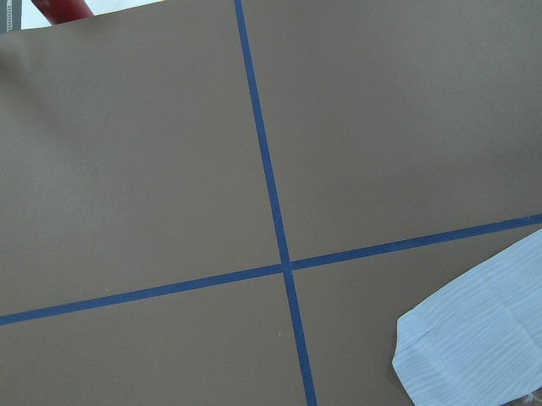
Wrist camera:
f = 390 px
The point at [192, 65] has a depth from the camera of 519 mm.
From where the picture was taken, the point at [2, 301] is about 449 mm away.
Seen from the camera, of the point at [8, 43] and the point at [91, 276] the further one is the point at [8, 43].
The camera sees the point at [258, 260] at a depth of 437 mm.
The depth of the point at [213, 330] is 420 mm.
